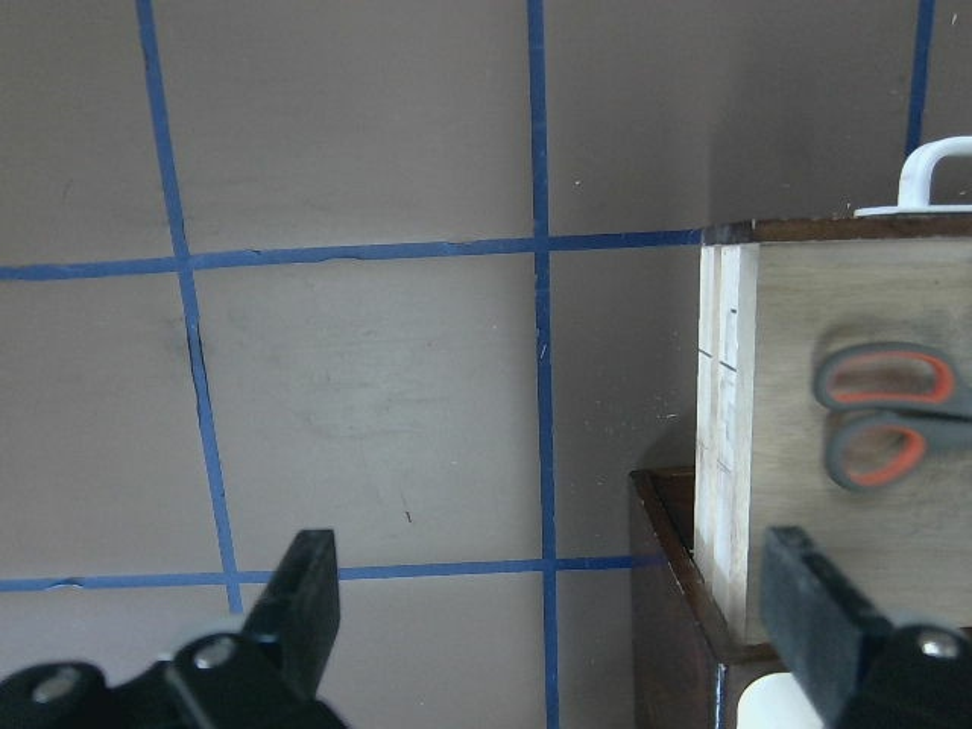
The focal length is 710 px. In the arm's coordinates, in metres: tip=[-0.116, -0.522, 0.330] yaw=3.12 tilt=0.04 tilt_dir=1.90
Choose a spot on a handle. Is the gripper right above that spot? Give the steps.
Handle: at (919, 166)
Spot straight below the gripper: (519, 302)
Offset right in the image: about 0.177 m
Offset up in the image: about 0.082 m
Image right, in the arm's axes = (cos(yaw), sin(yaw)) = (cos(3.12), sin(3.12)) = (-1.000, 0.022)
Image up, in the arm's axes = (-sin(yaw), cos(yaw)) = (-0.022, -1.000)
Move = offset right * image right + offset up * image up = 0.177 * (-1.000, 0.022) + 0.082 * (-0.022, -1.000) = (-0.179, -0.078) m
Goal = tip + move = (-0.116, -0.522) + (-0.179, -0.078) = (-0.295, -0.600) m
Length of the move = sqrt((-0.179)^2 + (-0.078)^2) = 0.195 m
Lined up (within 0.02 m)? 0.195 >= 0.02, so no
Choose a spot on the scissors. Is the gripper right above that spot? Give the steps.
Scissors: at (916, 394)
Spot straight below the gripper: (519, 302)
Offset right in the image: about 0.203 m
Offset up in the image: about -0.033 m
Image right, in the arm's axes = (cos(yaw), sin(yaw)) = (cos(3.12), sin(3.12)) = (-1.000, 0.022)
Image up, in the arm's axes = (-sin(yaw), cos(yaw)) = (-0.022, -1.000)
Move = offset right * image right + offset up * image up = 0.203 * (-1.000, 0.022) + (-0.033) * (-0.022, -1.000) = (-0.202, 0.037) m
Goal = tip + move = (-0.116, -0.522) + (-0.202, 0.037) = (-0.318, -0.485) m
Length of the move = sqrt((-0.202)^2 + 0.037^2) = 0.205 m
Lined up (within 0.02 m)? 0.205 >= 0.02, so no
